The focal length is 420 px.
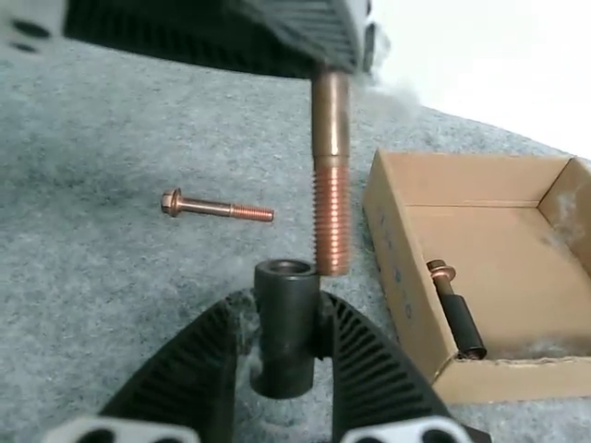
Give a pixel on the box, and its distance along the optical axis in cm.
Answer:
(396,249), 24.0 cm

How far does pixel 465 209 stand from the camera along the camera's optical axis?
327 millimetres

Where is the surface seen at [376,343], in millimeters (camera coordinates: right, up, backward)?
(17, -29, -101)

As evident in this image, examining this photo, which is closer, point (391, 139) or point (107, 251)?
point (107, 251)

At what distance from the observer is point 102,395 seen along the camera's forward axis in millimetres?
196

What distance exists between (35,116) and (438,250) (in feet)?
1.135

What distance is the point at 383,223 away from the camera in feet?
0.870

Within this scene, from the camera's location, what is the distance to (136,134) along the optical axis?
354mm

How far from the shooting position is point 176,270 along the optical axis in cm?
25.3

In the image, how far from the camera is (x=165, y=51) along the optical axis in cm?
10.3

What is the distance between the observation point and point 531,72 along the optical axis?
39.4cm

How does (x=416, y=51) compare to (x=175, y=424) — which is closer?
(x=175, y=424)

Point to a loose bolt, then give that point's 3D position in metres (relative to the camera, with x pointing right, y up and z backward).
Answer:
(217, 206), at (-0.061, 0.011, -0.287)

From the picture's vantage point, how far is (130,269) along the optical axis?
0.818 feet

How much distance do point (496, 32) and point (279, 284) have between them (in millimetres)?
386

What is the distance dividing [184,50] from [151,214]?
200 millimetres

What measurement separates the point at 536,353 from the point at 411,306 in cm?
8.6

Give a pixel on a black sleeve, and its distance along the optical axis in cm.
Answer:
(286, 318), 11.0 cm

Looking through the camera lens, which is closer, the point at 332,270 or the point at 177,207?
the point at 332,270

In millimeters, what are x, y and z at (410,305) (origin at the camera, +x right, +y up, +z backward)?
(54, -44, -217)
